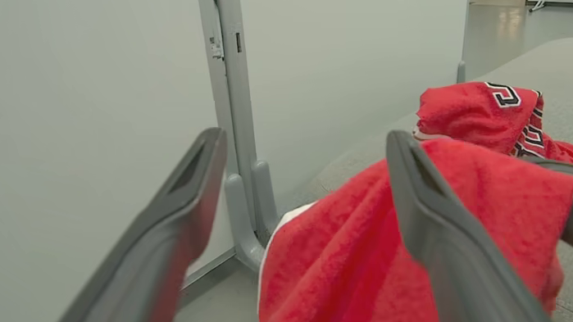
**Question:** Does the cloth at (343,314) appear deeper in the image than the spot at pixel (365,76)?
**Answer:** nope

